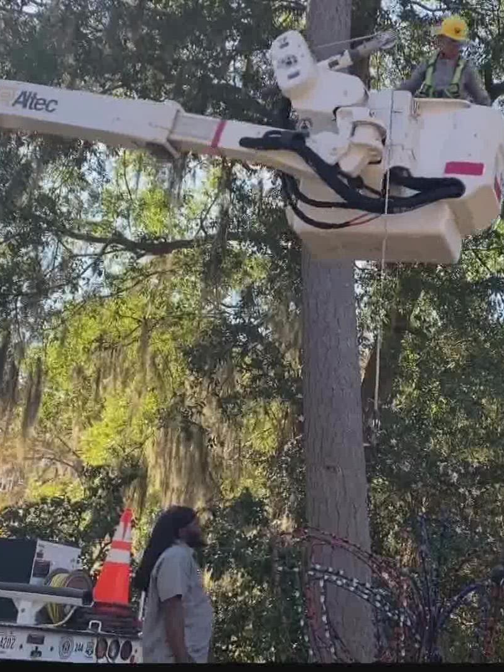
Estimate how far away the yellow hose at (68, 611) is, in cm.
607.8
